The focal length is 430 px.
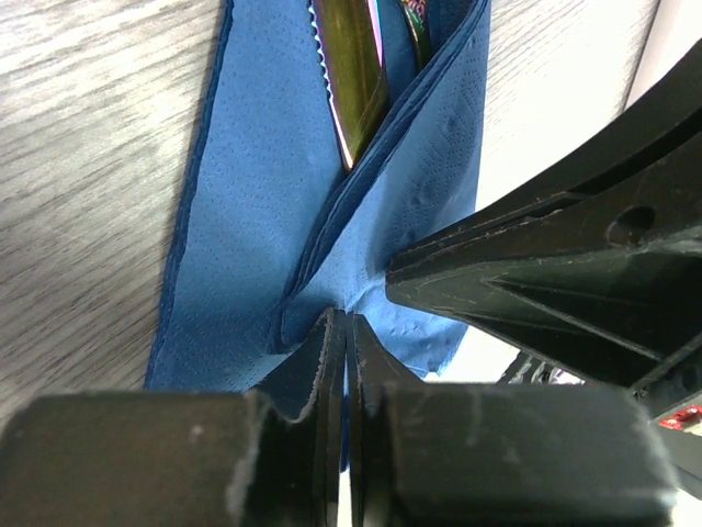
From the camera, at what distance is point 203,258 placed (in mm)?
102

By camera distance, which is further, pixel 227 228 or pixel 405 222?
pixel 405 222

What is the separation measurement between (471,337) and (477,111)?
16.7 centimetres

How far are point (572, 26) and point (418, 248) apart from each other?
0.154m

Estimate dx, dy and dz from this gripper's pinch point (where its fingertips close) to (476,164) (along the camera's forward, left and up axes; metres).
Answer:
(0.006, -0.048, 0.055)

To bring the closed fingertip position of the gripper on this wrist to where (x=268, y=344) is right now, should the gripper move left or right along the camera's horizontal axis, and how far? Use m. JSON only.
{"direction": "left", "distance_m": 0.022}

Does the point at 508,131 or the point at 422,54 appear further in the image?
the point at 508,131

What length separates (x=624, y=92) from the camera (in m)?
0.315

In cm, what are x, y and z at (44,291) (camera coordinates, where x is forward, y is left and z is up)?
(8.2, 5.9, -0.5)

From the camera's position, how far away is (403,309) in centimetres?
16.7

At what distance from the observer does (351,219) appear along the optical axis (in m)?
0.129

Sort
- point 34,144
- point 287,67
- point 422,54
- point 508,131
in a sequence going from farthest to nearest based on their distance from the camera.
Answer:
point 508,131 > point 422,54 > point 287,67 > point 34,144

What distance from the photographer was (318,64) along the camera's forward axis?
0.339 ft

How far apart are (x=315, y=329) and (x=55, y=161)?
0.071m

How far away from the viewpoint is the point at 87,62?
72mm

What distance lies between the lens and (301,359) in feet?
0.317

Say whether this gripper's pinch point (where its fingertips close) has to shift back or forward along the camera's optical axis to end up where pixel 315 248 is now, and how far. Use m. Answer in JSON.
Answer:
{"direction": "back", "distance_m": 0.023}

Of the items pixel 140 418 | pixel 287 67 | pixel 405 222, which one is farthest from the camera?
pixel 405 222

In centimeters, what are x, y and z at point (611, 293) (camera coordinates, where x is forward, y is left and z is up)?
(11.1, -6.7, -0.7)

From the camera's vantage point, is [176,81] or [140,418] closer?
[140,418]

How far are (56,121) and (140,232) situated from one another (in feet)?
0.085

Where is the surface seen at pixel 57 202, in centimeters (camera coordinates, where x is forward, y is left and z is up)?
(7.7, 5.4, 1.1)

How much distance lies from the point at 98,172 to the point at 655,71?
37.0cm

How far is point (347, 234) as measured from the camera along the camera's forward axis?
13.0 cm

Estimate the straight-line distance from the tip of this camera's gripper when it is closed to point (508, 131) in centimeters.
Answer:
12.1

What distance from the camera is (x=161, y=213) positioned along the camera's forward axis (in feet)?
0.304

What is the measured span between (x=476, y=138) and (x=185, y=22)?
0.100 meters
